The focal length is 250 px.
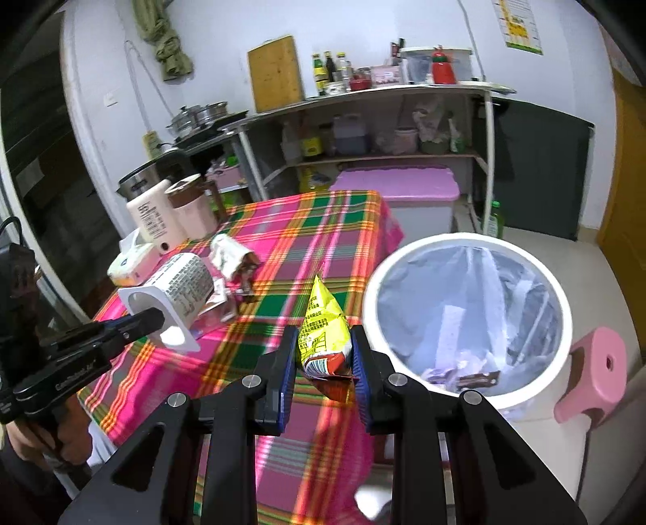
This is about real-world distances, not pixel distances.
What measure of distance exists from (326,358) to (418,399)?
1.71 inches

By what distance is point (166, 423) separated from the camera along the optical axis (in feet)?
0.176

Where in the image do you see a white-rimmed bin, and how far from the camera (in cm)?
[468,323], 32.6 cm

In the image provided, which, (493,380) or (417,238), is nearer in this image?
(493,380)

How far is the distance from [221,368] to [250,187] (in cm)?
100.6

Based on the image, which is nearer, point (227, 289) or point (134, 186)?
point (227, 289)

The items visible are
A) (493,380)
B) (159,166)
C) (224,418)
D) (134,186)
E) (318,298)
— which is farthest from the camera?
(159,166)

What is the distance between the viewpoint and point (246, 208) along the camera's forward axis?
559mm

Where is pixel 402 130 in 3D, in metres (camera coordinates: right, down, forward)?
(0.375, -0.654, 0.972)

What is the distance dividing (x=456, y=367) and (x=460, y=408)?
30.8cm

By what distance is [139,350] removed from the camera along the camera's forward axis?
28.4cm

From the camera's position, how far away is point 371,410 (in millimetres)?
68

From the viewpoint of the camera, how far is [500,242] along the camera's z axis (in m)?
0.271

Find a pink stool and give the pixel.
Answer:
(594,376)

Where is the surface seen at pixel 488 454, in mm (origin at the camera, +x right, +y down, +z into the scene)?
(44, 48, 40)

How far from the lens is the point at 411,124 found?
1043 millimetres

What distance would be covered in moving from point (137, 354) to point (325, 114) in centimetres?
125.4

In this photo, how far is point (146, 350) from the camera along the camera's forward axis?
11.09 inches

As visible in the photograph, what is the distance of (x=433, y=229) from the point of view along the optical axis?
2.935ft
